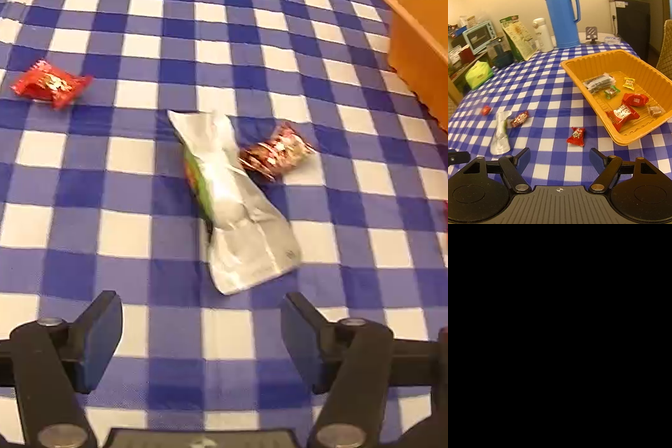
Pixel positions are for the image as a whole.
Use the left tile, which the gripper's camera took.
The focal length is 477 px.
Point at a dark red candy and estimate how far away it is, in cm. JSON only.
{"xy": [274, 152], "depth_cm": 29.5}
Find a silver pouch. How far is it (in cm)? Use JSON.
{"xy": [236, 202], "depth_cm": 26.3}
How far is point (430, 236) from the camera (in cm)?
29.9
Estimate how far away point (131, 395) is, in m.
0.21
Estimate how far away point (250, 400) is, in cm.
21.9
